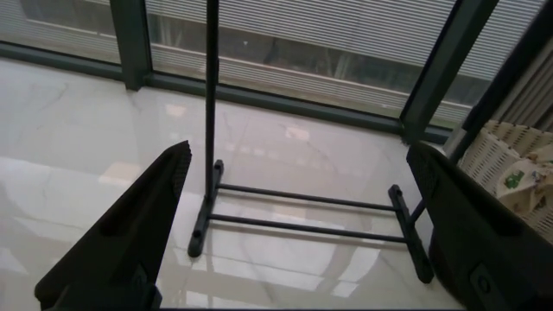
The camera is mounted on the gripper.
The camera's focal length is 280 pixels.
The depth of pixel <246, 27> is 127.6 cm.
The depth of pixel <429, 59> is 130.7 cm.
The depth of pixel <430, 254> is 89.2 cm.
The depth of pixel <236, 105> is 138.4 cm.
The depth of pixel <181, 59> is 138.8 cm.
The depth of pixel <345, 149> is 124.7 cm.
